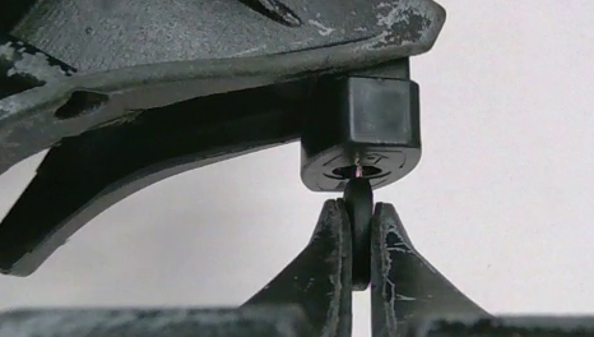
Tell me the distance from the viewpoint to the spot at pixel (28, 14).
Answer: Approximately 10.8 centimeters.
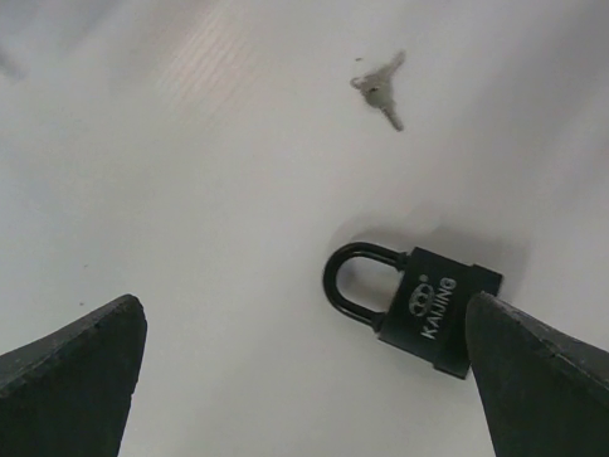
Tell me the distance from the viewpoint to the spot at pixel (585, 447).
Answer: Approximately 8.4 centimeters.
